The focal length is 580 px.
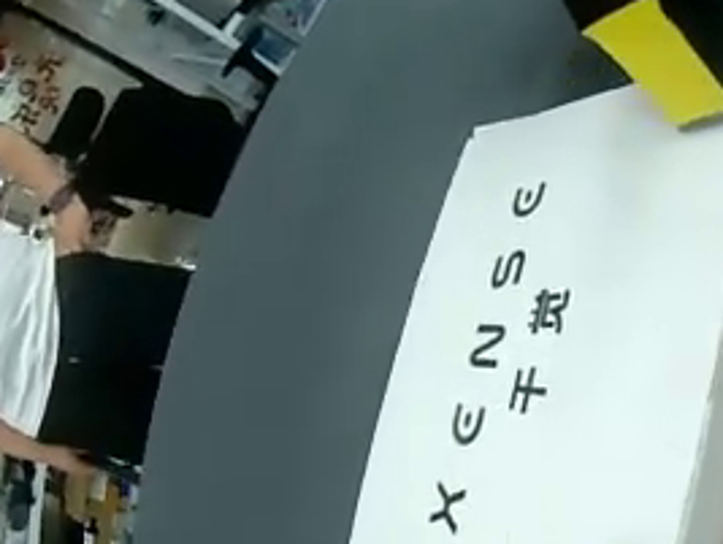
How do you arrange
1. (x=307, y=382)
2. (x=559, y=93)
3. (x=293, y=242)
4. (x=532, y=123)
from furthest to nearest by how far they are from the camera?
(x=293, y=242), (x=307, y=382), (x=559, y=93), (x=532, y=123)

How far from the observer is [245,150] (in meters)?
0.706

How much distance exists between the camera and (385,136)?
16.47 inches

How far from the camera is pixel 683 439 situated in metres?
0.110

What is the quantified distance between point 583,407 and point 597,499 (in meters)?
0.026

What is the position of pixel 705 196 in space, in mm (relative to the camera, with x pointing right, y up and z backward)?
(89, 23, -132)

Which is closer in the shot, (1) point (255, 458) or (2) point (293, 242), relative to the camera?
(1) point (255, 458)

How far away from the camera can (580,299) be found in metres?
0.154

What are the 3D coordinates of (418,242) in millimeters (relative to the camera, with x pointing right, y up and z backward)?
(32, 17, -330)

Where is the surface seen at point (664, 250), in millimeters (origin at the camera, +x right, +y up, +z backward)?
(79, 7, -135)

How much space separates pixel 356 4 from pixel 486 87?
37.4cm

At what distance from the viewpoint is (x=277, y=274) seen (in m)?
0.467

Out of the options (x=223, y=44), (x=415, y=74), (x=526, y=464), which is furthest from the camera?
(x=223, y=44)

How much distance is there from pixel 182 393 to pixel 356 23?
427 millimetres

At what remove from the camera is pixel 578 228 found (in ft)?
0.552

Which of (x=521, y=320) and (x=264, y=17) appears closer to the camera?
(x=521, y=320)

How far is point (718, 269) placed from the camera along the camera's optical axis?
0.118 metres

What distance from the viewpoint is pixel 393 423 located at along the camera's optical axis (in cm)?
21.2

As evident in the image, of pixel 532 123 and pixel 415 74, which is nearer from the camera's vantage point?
pixel 532 123

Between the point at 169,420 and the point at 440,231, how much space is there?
44.6cm

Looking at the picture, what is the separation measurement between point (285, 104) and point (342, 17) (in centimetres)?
12.6

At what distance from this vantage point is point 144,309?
1.235 meters

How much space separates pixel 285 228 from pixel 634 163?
14.34 inches
